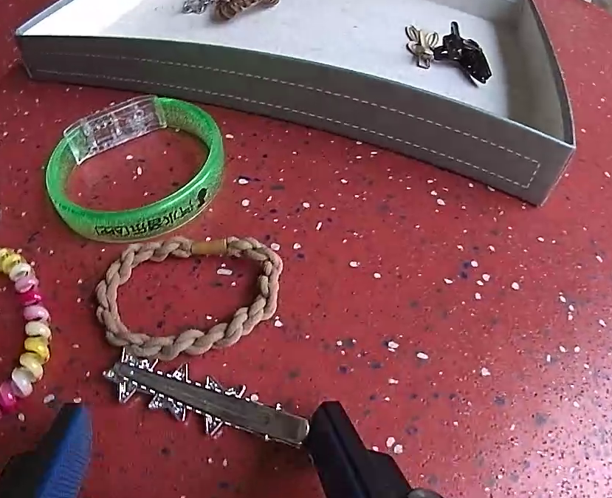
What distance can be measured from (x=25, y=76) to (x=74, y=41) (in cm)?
7.1

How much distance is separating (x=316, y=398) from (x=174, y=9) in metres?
0.270

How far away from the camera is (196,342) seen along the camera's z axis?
13.3 centimetres

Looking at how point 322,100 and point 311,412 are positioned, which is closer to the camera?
point 311,412

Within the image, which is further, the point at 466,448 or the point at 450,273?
the point at 450,273

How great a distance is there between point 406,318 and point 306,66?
0.340 feet

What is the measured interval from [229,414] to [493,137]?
0.142 meters

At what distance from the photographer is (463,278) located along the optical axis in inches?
6.28

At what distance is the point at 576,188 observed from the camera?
0.651 ft

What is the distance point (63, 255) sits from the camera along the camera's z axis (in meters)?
0.153

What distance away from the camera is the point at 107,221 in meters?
0.147

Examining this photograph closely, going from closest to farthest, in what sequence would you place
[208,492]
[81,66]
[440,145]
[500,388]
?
1. [208,492]
2. [500,388]
3. [440,145]
4. [81,66]

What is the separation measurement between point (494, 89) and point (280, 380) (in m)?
0.206

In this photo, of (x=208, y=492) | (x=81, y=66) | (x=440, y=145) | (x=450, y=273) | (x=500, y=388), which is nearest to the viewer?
(x=208, y=492)

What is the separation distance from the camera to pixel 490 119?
163mm

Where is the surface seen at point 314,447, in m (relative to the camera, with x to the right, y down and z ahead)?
(0.003, 0.047, 0.103)

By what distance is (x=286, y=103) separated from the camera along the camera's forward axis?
19.3cm

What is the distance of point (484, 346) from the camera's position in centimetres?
14.4

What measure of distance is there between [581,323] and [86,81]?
0.863ft

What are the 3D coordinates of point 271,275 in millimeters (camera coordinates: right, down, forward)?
(-11, 9, 146)

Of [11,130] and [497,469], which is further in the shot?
[11,130]

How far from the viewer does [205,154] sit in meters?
0.188

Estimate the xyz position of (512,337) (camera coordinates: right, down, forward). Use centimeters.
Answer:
(7.4, 2.8, 14.7)
